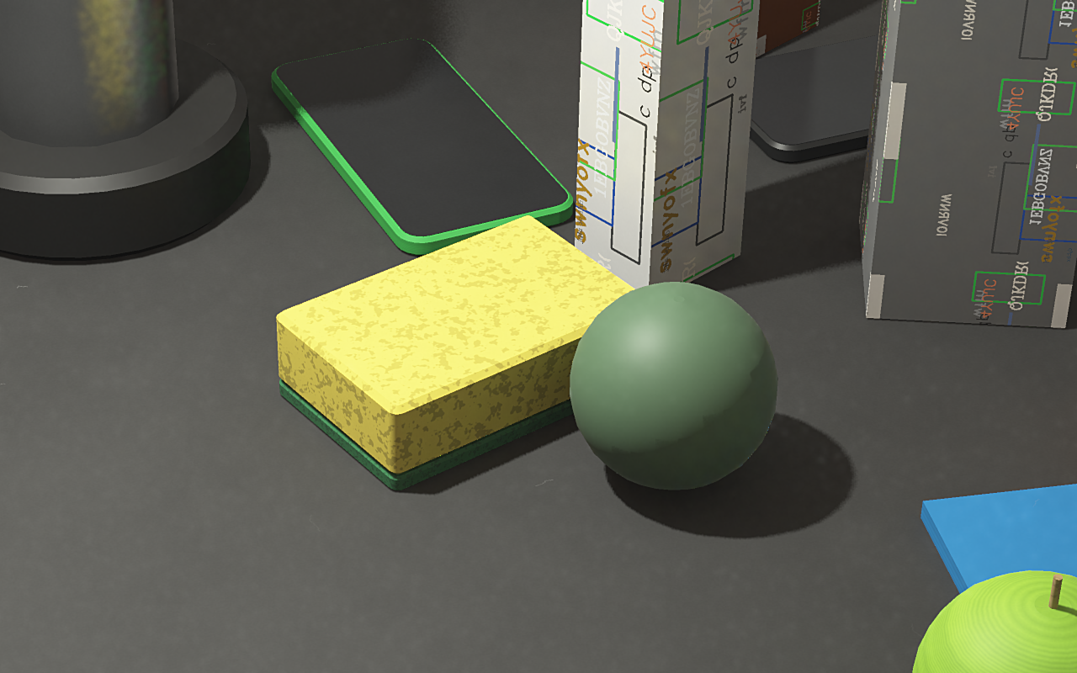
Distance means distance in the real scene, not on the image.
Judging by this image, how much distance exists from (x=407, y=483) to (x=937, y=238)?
0.210 metres

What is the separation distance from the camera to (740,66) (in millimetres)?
911

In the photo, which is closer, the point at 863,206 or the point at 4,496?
the point at 4,496

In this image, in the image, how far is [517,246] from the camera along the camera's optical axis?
2.961ft

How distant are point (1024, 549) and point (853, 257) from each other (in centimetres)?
18.2

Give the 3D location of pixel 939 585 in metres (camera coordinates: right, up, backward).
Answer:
(0.124, -0.077, -0.808)

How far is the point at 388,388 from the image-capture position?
83.2 centimetres

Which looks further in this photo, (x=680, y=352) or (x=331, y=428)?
(x=331, y=428)

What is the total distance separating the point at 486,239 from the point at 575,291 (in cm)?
4.4

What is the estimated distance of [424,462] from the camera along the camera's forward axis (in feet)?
2.761

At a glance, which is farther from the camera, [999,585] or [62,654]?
[62,654]

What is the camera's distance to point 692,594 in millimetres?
802

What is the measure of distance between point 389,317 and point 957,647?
0.809 ft

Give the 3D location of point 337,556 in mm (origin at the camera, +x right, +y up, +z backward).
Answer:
(-63, -69, -814)

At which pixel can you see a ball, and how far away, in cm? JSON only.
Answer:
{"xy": [673, 385], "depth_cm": 80.2}

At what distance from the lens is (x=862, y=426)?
0.876 metres

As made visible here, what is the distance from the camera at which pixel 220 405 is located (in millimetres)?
879

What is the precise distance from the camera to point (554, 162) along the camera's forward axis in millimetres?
1015
